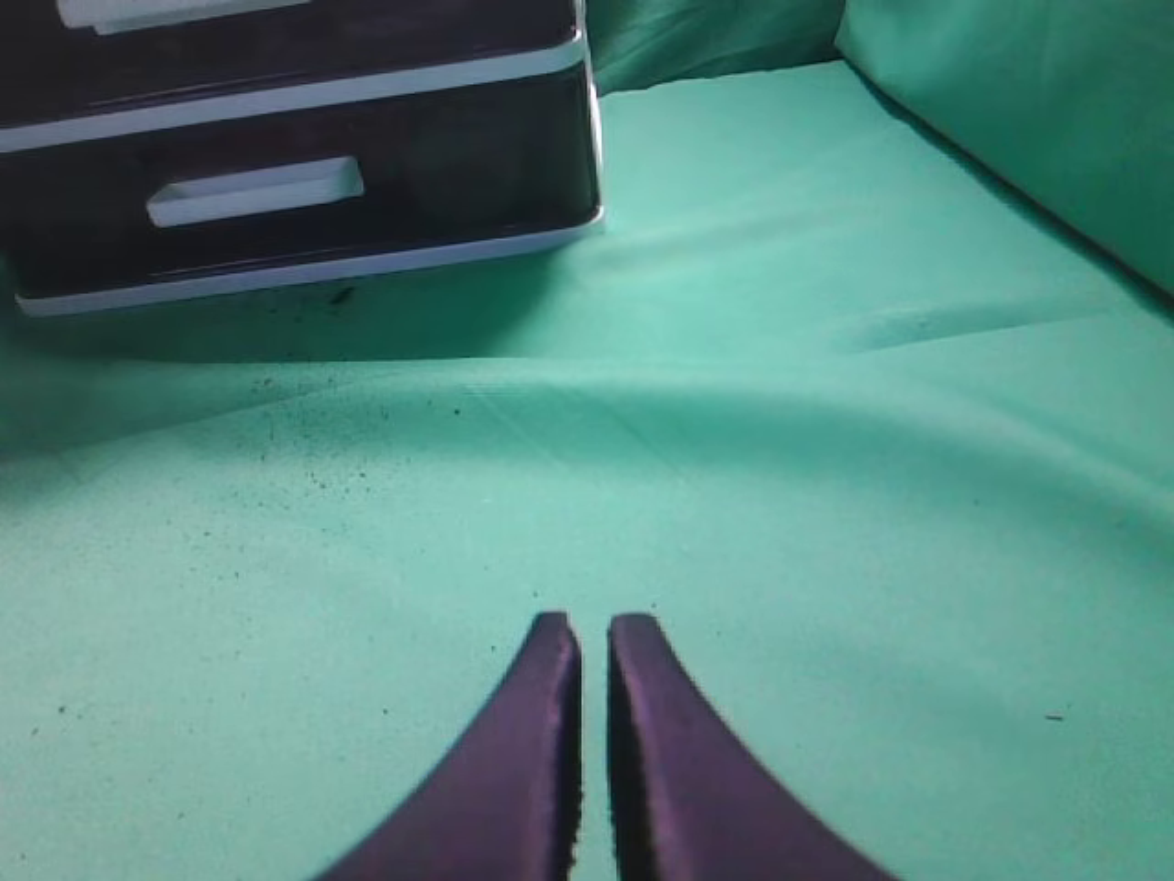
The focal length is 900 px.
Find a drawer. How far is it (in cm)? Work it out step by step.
Location: (327, 188)
Edge pixels: (287, 114), (313, 279)
Apparent size = √((313 - 287)² + (279 - 114)²) = 167 px
Physical size ≈ 8.6 cm
Depth = focal length × physical size / apparent size = 900 × 8.6 / 167 = 46.3 cm
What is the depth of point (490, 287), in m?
0.459
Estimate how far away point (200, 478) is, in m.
0.364
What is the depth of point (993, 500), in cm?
29.8
